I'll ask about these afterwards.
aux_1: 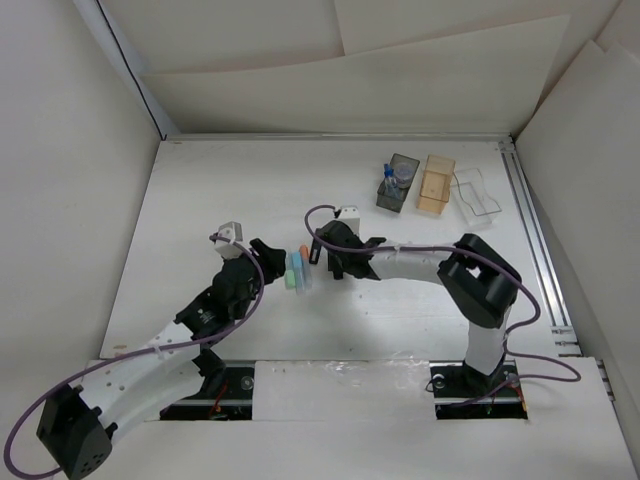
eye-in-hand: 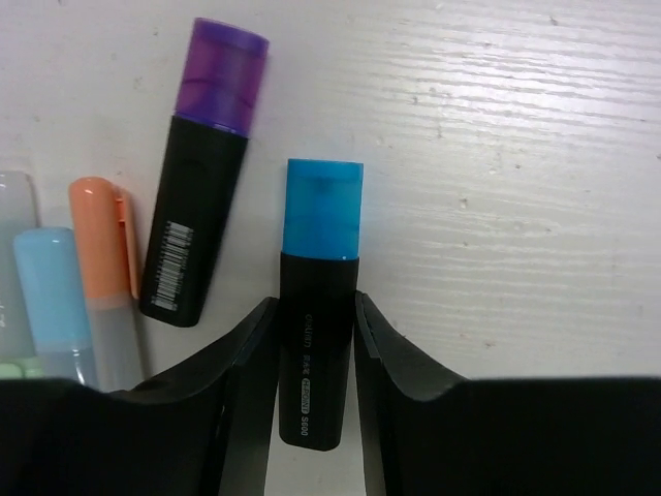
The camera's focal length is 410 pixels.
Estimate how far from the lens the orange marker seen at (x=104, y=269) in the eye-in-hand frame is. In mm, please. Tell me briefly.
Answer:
It's 141 mm away.
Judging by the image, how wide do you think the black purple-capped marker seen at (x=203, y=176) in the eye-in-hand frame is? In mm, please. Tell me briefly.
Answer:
About 25 mm across.
